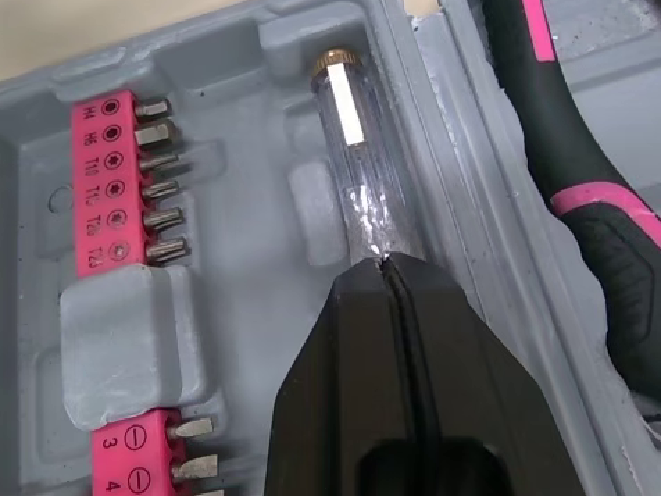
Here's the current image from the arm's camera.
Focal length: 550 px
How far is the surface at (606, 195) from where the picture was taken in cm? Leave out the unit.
10.1
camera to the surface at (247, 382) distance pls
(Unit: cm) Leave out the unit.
11.2
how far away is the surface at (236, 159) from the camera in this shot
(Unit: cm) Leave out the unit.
12.9
